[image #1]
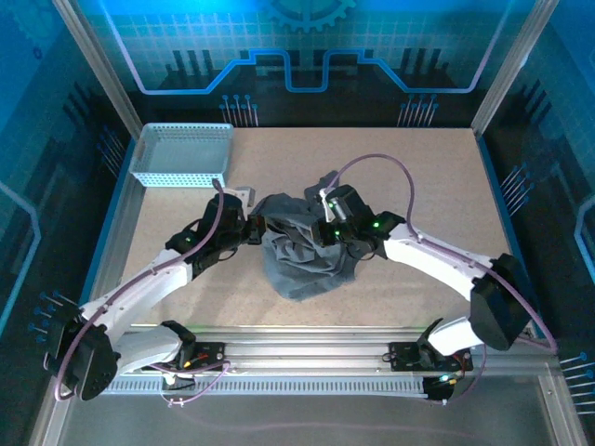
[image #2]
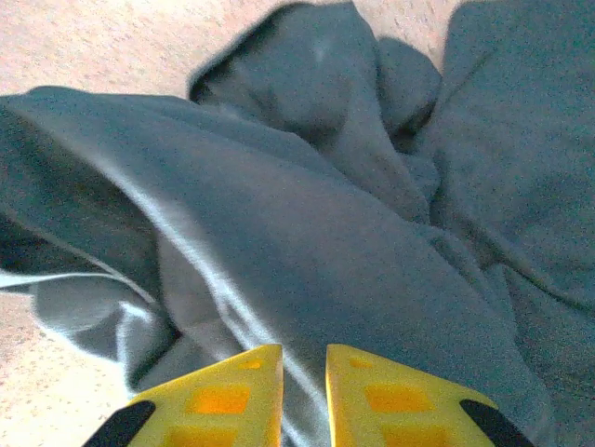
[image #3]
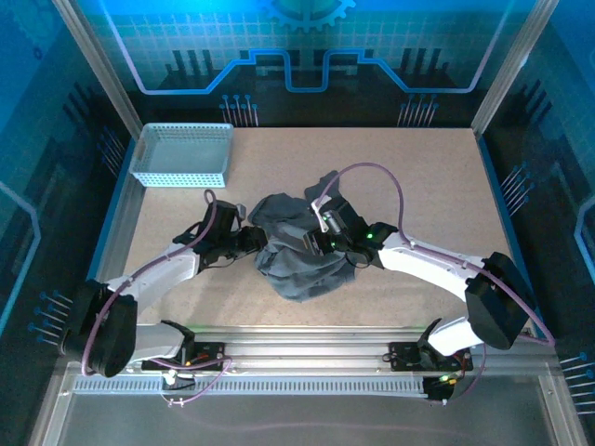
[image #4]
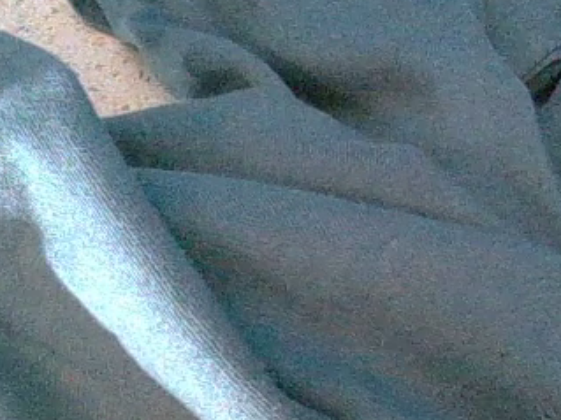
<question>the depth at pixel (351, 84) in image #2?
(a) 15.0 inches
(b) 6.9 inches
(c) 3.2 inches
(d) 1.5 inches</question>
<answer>b</answer>
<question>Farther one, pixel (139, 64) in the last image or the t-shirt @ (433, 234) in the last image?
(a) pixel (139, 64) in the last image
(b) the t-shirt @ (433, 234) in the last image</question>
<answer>a</answer>
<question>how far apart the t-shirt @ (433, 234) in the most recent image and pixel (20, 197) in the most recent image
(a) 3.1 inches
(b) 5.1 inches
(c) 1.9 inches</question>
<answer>a</answer>
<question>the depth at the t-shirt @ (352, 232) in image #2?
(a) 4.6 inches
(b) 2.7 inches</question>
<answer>a</answer>
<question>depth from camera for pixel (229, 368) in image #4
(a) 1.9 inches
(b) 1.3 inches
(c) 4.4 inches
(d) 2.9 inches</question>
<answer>c</answer>
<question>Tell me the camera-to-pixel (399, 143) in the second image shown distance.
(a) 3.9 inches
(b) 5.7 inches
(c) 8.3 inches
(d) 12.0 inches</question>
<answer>c</answer>
